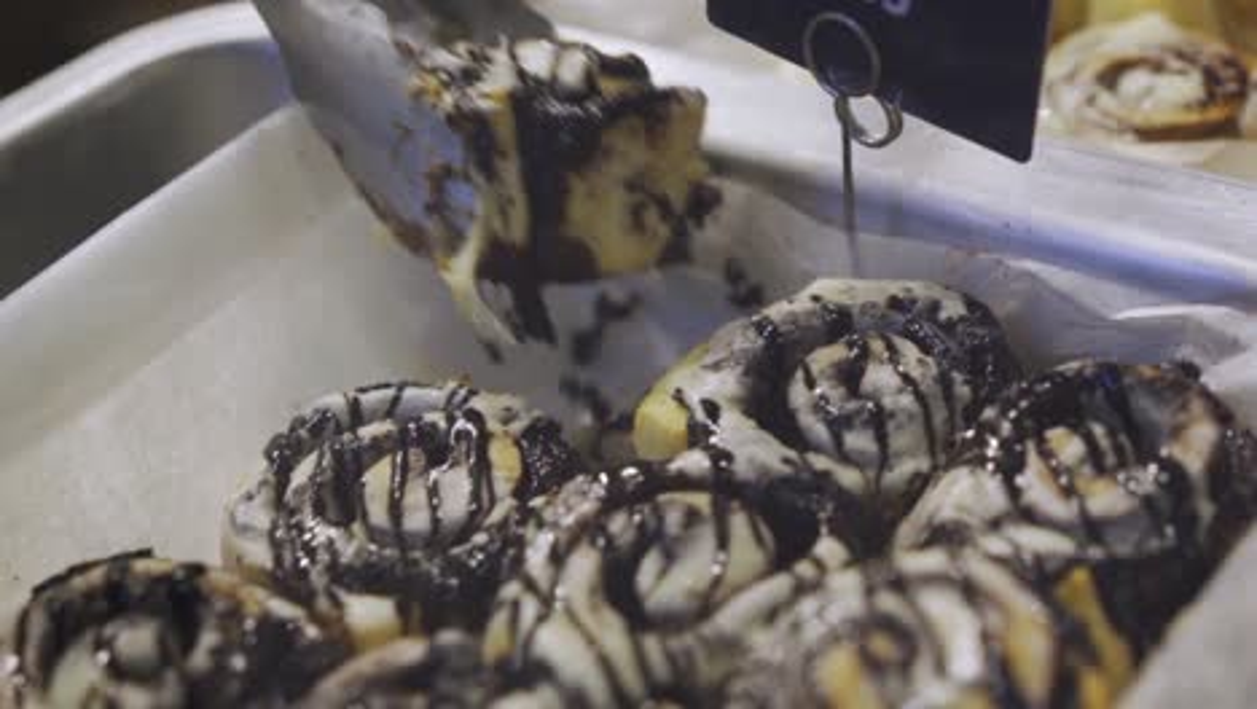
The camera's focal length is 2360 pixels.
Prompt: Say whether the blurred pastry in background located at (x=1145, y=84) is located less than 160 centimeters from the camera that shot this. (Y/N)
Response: Y

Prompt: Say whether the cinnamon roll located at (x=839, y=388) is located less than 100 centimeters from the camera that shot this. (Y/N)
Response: Y

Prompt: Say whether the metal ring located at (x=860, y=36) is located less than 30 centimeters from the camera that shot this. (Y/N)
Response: N

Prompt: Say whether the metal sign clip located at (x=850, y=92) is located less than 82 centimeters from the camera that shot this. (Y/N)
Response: Y

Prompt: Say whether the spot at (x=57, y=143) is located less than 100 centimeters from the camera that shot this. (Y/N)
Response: Y

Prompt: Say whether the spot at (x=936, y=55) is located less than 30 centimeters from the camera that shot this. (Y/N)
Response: N

